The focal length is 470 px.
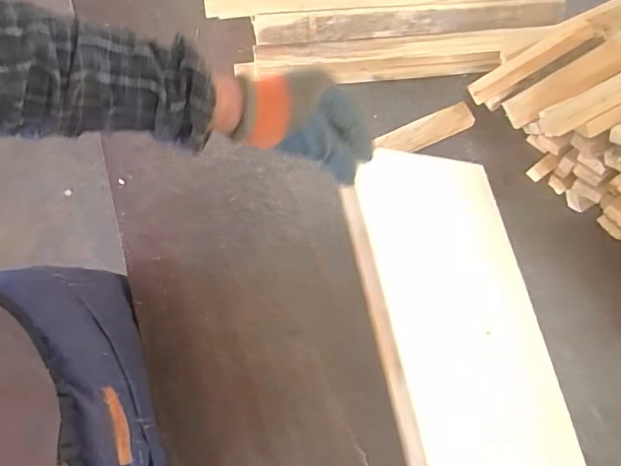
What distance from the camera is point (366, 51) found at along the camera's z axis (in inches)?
25.98

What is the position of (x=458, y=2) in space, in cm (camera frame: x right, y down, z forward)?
(20.6, -32.1, 66.1)

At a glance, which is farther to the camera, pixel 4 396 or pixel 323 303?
pixel 323 303

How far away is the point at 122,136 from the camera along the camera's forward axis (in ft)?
2.165

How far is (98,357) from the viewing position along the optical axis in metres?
0.410

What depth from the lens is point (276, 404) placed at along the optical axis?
0.554 meters

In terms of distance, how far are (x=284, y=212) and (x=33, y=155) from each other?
121.1cm

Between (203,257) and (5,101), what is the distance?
1.004 ft

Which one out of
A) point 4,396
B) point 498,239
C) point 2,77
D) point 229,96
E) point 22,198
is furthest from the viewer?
point 22,198

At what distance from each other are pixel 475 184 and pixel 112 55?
1.339 feet

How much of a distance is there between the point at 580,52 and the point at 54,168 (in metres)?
1.435

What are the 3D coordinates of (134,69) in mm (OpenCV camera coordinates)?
(-141, -130, 374)

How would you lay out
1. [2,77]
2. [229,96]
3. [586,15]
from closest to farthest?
[2,77], [229,96], [586,15]

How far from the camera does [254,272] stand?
59.6cm

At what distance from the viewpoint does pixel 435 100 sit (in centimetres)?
67.3

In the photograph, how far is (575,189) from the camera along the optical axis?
24.15 inches

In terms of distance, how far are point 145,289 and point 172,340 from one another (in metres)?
0.075

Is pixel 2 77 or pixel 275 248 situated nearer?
pixel 2 77

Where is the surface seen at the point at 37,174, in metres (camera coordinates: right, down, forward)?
(-0.858, -0.184, 1.462)

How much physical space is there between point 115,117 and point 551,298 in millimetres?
542

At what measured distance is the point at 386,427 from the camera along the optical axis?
552 mm

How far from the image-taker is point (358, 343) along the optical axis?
56.4 cm

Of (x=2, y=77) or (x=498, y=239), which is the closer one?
(x=2, y=77)
